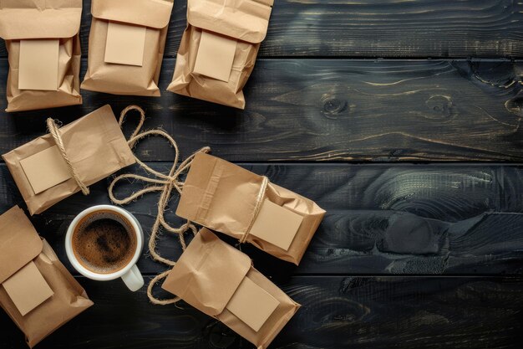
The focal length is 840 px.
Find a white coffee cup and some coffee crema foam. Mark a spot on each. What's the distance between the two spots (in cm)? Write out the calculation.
White coffee cup: pixel (125, 271), depth ≈ 98.7 cm
Coffee crema foam: pixel (104, 242), depth ≈ 103.0 cm
Offset in the image plane ≈ 4.6 cm
Depth offset = 103.0 − 98.7 = 4.3 cm
Distance = √(offset in the image plane² + depth offset²) = √(4.6² + 4.3²) = 6.3 cm
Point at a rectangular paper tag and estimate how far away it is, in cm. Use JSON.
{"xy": [252, 304], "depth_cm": 100.4}
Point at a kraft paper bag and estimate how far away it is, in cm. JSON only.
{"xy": [248, 208], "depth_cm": 100.4}
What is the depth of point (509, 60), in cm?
104.8
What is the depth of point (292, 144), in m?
1.049
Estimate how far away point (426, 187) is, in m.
1.052
